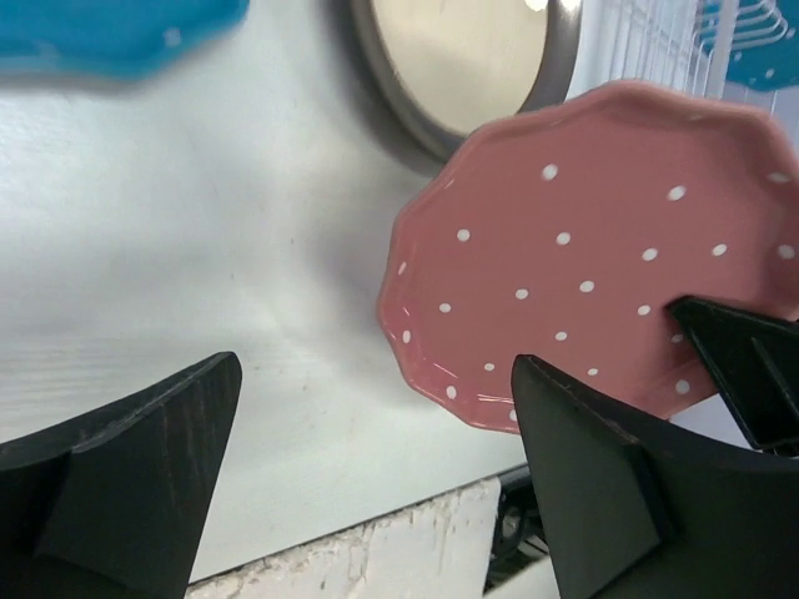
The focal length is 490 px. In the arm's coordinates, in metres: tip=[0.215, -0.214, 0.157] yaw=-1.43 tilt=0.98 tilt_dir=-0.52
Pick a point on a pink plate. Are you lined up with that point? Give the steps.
Pink plate: at (614, 202)
Where the gripper would land if lowered straight down: (207, 307)
Gap right in the image ≈ 0.116 m
Gap up in the image ≈ 0.051 m
Image right, in the arm's axes = (cos(yaw), sin(yaw)) = (cos(-1.43), sin(-1.43)) = (0.140, -0.990)
Image up, in the arm's axes = (-sin(yaw), cos(yaw)) = (0.990, 0.140)
Move = gap right · image right + gap up · image up = 0.116 · (0.140, -0.990) + 0.051 · (0.990, 0.140) = (0.067, -0.108) m
Goal = tip + move = (0.215, -0.214) + (0.067, -0.108) = (0.282, -0.322) m
Distance to move = √(0.067² + (-0.108)²) = 0.127 m
Lined up (within 0.02 m)? 0.127 ≥ 0.02, so no
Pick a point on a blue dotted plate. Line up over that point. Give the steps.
Blue dotted plate: at (112, 38)
Where the gripper would land if lowered straight down: (207, 307)
Gap right in the image ≈ -0.037 m
Gap up in the image ≈ 0.115 m
Image right, in the arm's axes = (cos(yaw), sin(yaw)) = (cos(-1.43), sin(-1.43)) = (0.140, -0.990)
Image up, in the arm's axes = (-sin(yaw), cos(yaw)) = (0.990, 0.140)
Move = gap right · image right + gap up · image up = -0.037 · (0.140, -0.990) + 0.115 · (0.990, 0.140) = (0.109, 0.053) m
Goal = tip + move = (0.215, -0.214) + (0.109, 0.053) = (0.324, -0.161) m
Distance to move = √(0.109² + 0.053²) = 0.121 m
Lined up to begin with (within 0.02 m)? 0.121 ≥ 0.02, so no
